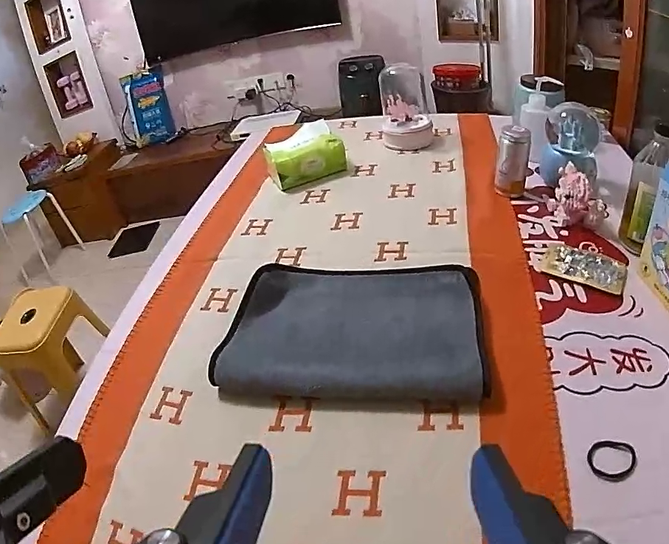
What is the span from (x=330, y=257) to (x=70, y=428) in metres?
0.424

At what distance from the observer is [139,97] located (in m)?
2.340

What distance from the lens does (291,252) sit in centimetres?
67.1

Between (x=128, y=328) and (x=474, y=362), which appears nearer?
(x=474, y=362)

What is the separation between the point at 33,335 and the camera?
114.7cm

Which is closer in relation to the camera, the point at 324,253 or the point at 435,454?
the point at 435,454

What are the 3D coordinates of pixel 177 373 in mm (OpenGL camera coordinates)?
(-193, -118, -517)

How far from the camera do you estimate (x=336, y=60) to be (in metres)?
2.176

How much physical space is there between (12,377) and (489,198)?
1526mm

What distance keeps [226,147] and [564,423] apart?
208.3cm

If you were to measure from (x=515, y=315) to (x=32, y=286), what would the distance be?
2.675m

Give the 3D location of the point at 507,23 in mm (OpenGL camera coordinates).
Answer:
(770, 1200, -1787)

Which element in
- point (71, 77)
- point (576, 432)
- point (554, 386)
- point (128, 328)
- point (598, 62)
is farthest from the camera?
point (71, 77)

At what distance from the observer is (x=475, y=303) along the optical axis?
49.9cm

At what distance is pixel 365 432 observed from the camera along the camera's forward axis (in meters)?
0.414

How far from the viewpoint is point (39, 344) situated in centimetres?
112.7

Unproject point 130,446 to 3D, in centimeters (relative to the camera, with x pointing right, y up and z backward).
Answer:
(-23.3, -18.6, -44.2)

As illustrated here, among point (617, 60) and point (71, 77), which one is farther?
point (71, 77)

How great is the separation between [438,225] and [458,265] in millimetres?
100

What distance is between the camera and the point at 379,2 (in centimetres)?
194.3

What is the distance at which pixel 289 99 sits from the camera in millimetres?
2335

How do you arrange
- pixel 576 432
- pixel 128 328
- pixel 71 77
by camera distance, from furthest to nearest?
pixel 71 77 → pixel 128 328 → pixel 576 432

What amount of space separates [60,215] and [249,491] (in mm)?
2789
